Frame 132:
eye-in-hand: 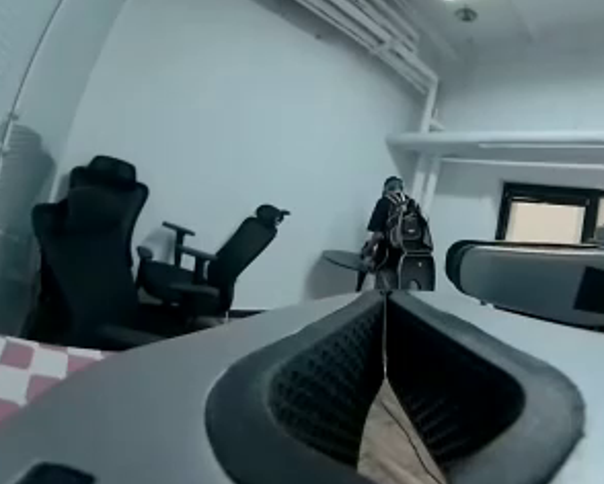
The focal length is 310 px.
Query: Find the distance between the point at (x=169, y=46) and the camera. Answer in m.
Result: 2.02 m.
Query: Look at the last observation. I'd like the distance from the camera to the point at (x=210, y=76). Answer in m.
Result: 2.25 m.
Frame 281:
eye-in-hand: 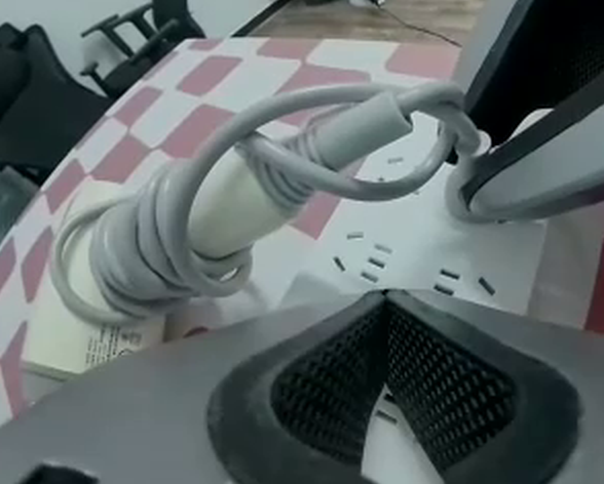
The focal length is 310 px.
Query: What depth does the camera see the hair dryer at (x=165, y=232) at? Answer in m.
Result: 0.10 m.
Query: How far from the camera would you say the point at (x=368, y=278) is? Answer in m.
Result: 0.13 m.
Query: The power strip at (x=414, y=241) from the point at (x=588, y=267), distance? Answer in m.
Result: 0.09 m.
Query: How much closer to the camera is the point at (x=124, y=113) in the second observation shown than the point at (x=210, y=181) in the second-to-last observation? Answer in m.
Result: 2.14 m.
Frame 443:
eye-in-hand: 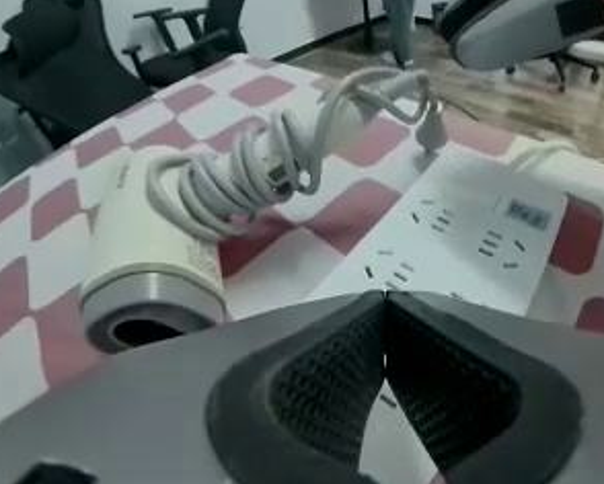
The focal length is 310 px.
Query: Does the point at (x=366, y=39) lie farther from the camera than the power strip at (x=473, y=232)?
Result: Yes.
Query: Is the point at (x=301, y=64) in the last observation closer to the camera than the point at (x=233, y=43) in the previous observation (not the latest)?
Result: No.
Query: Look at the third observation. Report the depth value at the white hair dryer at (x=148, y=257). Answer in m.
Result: 0.15 m.
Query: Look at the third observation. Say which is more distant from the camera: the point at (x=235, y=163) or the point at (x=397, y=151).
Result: The point at (x=397, y=151).
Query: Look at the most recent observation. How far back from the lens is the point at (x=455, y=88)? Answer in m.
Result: 1.69 m.
